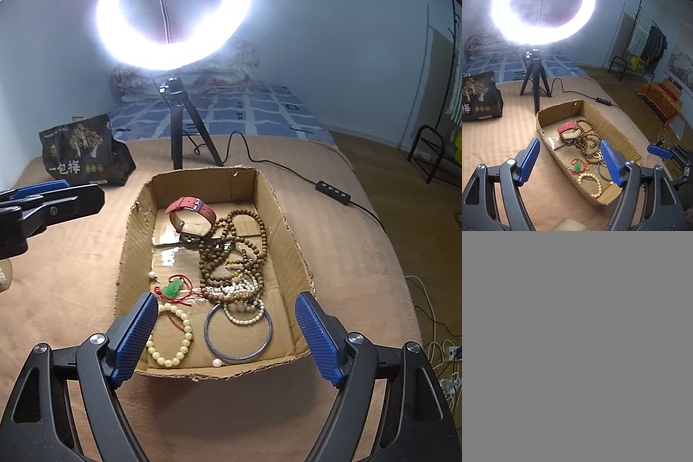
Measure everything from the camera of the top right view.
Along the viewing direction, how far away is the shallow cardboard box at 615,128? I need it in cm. ~29.4 centimetres
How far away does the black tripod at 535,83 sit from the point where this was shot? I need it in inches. ~11.6 inches
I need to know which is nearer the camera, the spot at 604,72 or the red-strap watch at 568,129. the red-strap watch at 568,129
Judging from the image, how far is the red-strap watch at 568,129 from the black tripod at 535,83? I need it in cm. ~17.0 centimetres
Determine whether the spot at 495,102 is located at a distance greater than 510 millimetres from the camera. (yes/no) no
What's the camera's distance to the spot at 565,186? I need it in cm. ~20.7 centimetres
